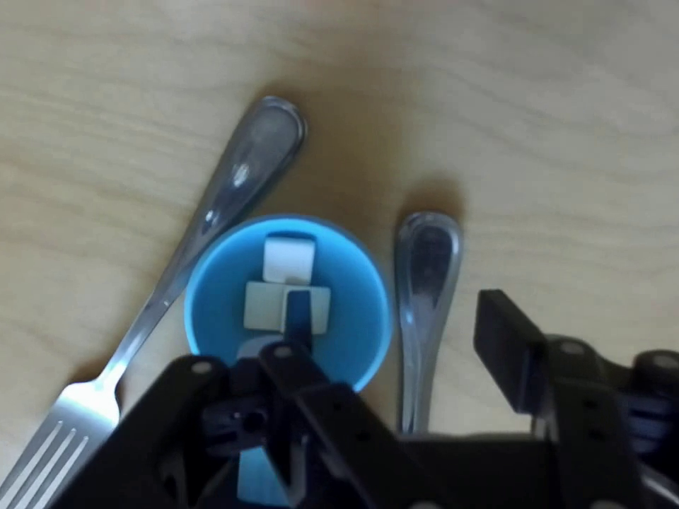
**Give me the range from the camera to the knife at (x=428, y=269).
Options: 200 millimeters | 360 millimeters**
200 millimeters

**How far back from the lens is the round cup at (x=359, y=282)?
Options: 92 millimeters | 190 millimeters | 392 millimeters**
190 millimeters

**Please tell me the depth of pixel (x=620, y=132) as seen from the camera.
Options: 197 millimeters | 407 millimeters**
197 millimeters

